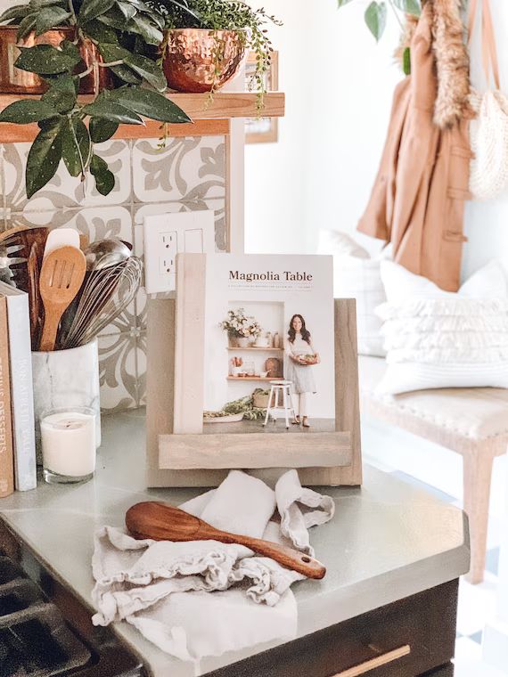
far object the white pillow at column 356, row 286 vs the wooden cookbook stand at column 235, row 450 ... white pillow
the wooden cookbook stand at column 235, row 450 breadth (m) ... 0.33
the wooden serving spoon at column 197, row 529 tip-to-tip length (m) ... 0.27
